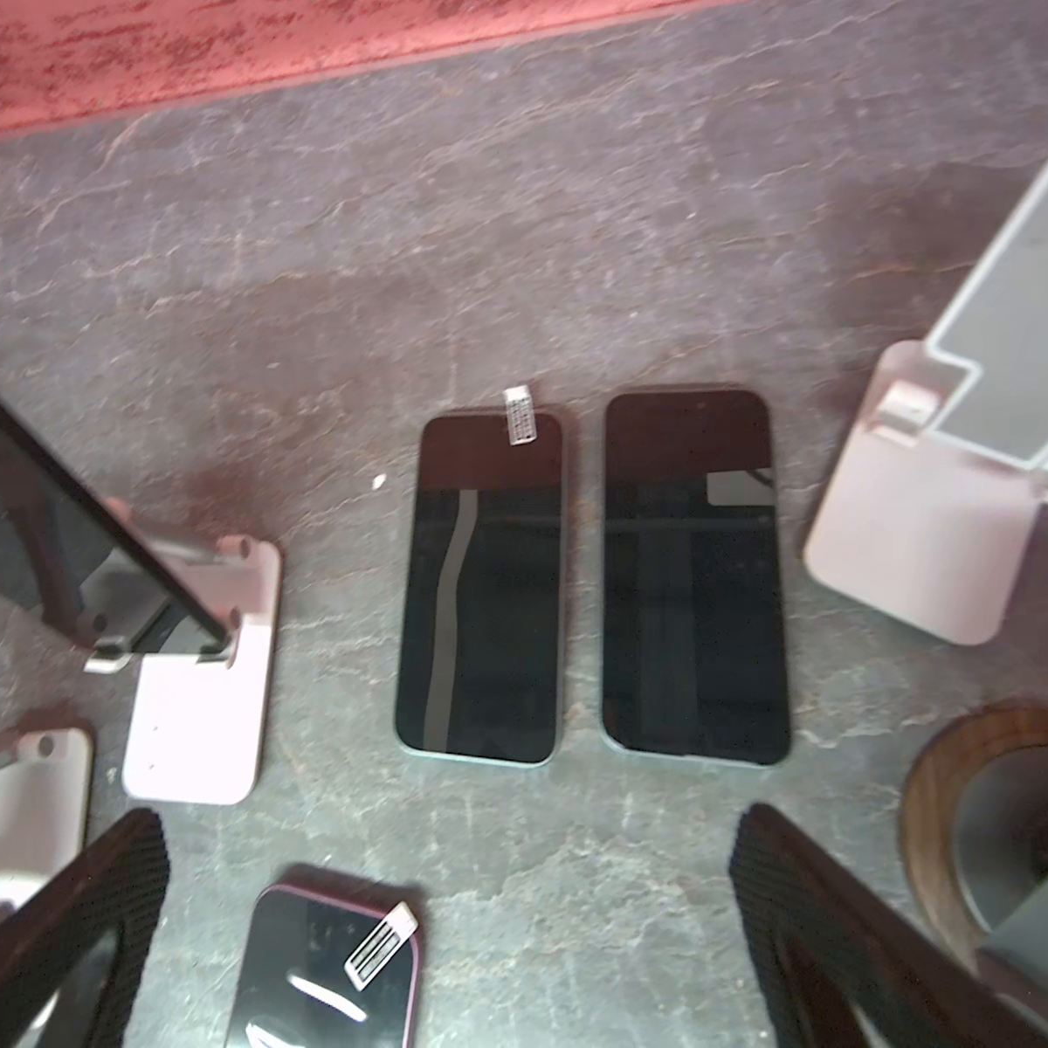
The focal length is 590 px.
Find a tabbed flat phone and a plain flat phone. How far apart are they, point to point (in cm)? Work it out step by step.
Tabbed flat phone: pixel (479, 581), depth ≈ 26.2 cm
Plain flat phone: pixel (692, 571), depth ≈ 24.2 cm
Offset in the image plane ≈ 8.7 cm
Depth offset = 26.2 - 24.2 = 2.0 cm
Total distance = √(offset in the image plane² + depth offset²) = √(8.7² + 2.0²) = 8.9 cm
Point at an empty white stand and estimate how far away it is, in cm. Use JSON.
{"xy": [909, 543], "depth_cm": 22.8}
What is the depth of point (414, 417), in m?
0.305
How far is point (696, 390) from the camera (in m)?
0.264
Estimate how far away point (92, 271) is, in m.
0.395
